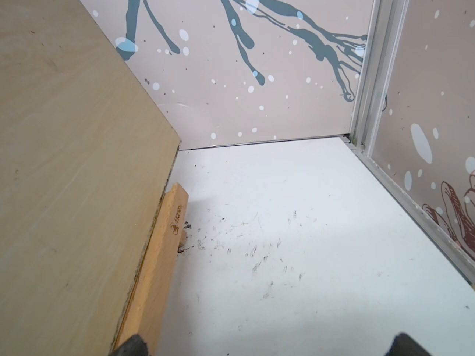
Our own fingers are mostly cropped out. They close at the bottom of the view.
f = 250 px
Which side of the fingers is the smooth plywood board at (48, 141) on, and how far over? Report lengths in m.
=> left by 0.14 m
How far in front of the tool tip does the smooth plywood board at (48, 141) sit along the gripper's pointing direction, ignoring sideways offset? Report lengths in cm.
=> 9 cm
